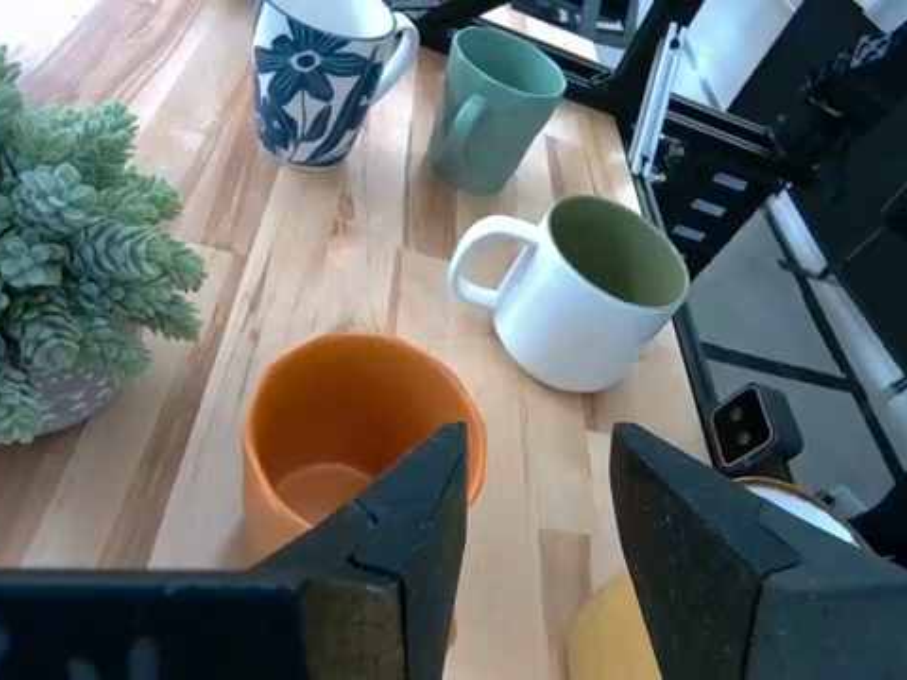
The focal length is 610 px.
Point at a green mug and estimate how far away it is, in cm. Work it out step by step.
Location: (492, 104)
Opposite edges: (466, 191), (517, 37)
Size in the image = √((517 - 466)² + (191 - 37)²) = 162 px
Physical size ≈ 12.4 cm
Distance from the camera = focal length · physical size / size in the image = 610 · 12.4 / 162 = 46.7 cm
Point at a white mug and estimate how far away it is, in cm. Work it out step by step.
Location: (573, 286)
Opposite edges: (490, 217), (645, 344)
Size in the image = √((645 - 490)² + (344 - 217)²) = 200 px
Physical size ≈ 11.8 cm
Distance from the camera = focal length · physical size / size in the image = 610 · 11.8 / 200 = 36.0 cm
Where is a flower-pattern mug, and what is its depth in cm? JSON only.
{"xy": [322, 70], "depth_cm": 37.7}
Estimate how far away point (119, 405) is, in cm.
28.7
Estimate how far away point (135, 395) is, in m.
0.293
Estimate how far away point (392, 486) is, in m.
0.078
